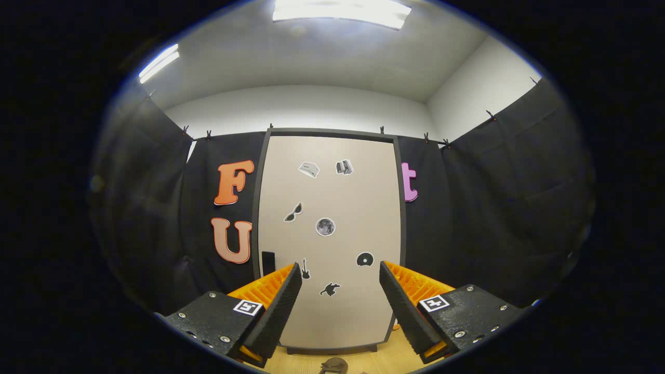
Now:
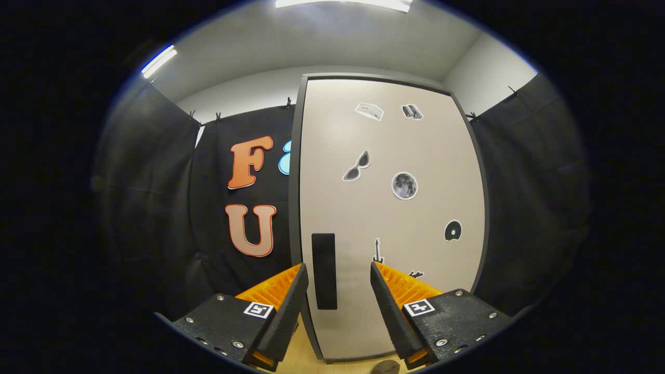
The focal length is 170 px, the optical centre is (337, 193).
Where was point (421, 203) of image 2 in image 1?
[338, 239]
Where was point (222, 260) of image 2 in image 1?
[206, 265]
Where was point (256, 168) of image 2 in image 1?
[239, 189]
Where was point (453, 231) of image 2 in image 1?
[365, 260]
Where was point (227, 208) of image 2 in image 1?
[213, 220]
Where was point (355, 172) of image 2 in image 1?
[292, 216]
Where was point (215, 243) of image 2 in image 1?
[201, 250]
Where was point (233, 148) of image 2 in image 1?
[219, 168]
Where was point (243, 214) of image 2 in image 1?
[226, 227]
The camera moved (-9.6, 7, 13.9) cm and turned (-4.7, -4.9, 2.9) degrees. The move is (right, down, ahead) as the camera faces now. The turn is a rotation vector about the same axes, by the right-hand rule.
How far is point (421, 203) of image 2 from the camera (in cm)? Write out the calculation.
Match in image 1: (338, 239)
Lens distortion: too large to triangulate
Estimated depth ≈ 24.9 cm
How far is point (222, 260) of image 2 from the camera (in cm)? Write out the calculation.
Match in image 1: (206, 265)
Lens distortion: too large to triangulate
Estimated depth ≈ 73.3 cm
